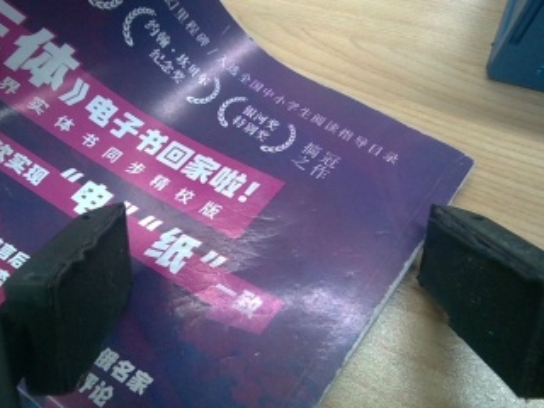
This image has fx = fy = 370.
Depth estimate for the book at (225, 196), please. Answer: 4.3 inches
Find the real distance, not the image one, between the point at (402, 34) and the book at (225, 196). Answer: 4.3 inches
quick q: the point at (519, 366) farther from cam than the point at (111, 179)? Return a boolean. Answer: false
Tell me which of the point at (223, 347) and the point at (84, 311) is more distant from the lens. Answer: the point at (223, 347)
